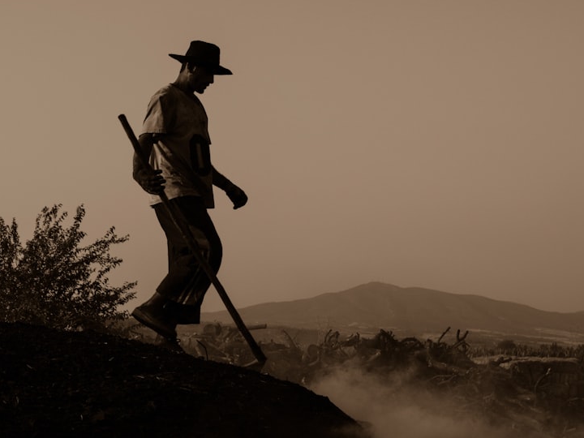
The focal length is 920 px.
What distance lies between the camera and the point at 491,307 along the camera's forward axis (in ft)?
144

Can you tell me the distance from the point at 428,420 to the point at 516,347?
1161 centimetres

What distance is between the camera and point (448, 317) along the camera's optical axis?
134ft

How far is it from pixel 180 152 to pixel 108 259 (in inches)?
168

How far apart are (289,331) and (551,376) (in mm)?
13794

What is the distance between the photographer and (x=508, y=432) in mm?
8687

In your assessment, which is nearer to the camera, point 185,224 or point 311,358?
point 185,224

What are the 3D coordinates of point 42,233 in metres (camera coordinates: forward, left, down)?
(12.23, 3.27, 0.19)

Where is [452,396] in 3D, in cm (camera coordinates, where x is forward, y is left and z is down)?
(973, -170, 188)

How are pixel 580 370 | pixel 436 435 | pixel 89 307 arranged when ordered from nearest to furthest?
pixel 436 435
pixel 89 307
pixel 580 370

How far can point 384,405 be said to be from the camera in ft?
30.0

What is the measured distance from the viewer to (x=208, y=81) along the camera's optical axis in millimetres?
8705

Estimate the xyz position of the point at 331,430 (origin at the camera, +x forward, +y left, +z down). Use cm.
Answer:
(692, -30, 159)

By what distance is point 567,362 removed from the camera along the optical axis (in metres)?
14.7

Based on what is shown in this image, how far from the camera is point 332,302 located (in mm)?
41020

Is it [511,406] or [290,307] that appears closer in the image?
[511,406]

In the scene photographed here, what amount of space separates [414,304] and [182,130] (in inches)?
1346

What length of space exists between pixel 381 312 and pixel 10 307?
96.5ft

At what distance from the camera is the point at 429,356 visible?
433 inches

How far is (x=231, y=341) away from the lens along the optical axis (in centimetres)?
1273

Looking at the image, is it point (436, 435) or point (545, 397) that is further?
point (545, 397)

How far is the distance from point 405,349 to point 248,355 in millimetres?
2458

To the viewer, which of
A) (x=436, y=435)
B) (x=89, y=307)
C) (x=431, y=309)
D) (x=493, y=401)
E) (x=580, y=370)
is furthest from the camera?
(x=431, y=309)
